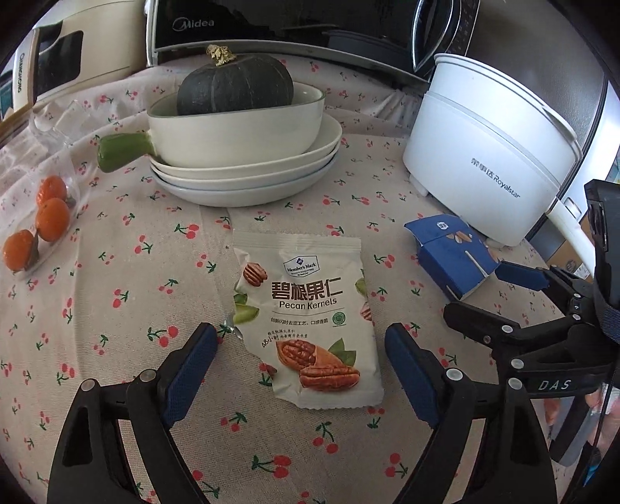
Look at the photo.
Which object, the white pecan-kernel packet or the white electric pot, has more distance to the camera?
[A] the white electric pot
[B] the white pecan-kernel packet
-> A
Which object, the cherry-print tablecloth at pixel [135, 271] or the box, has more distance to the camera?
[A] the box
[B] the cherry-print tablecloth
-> A
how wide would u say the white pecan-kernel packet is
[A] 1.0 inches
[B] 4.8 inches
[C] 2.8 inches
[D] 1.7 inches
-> C
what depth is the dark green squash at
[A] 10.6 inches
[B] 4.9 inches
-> B
